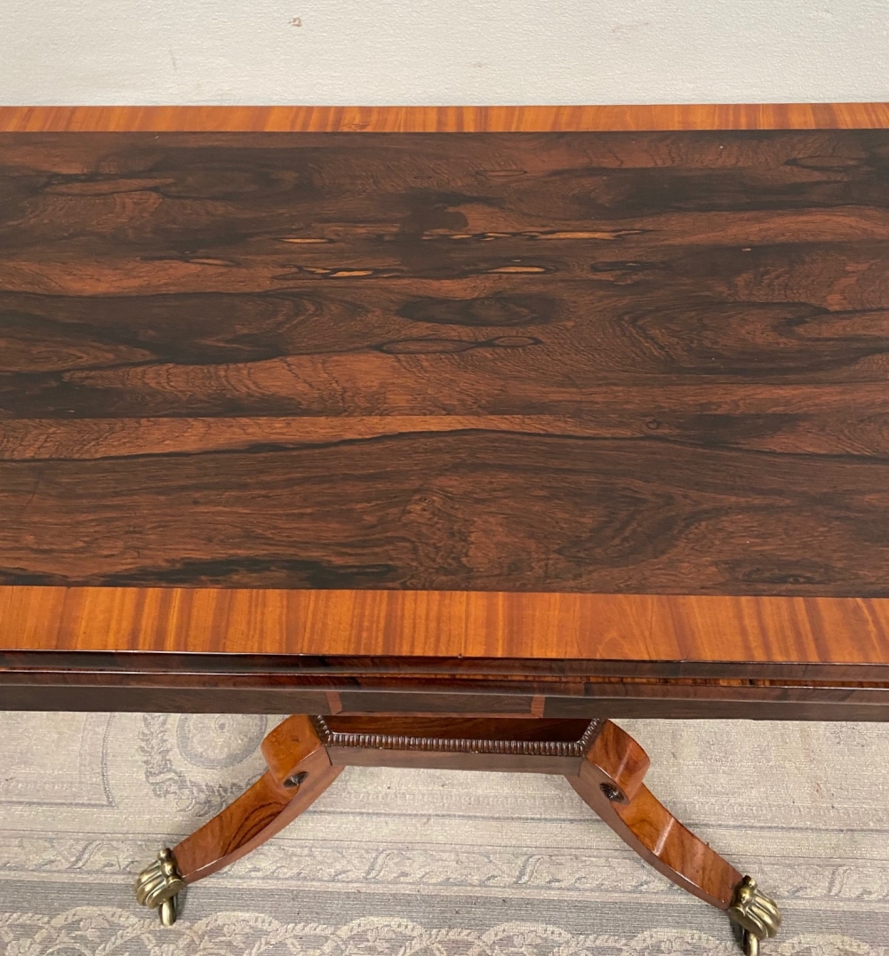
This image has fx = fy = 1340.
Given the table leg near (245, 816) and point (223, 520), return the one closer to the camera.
point (223, 520)

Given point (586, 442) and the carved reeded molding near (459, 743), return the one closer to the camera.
point (586, 442)

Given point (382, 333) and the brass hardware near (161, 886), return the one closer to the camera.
point (382, 333)

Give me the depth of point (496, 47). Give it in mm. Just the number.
1560

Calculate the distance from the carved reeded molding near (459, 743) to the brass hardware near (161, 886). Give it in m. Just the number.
0.386

